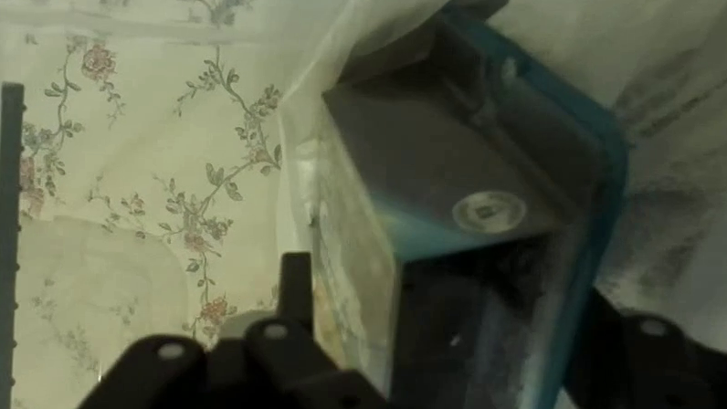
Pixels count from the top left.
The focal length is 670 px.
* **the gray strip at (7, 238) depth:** 17 centimetres
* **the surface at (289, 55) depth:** 37 centimetres
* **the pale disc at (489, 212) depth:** 14 centimetres
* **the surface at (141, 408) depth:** 10 centimetres
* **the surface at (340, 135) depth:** 18 centimetres
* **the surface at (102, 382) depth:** 10 centimetres
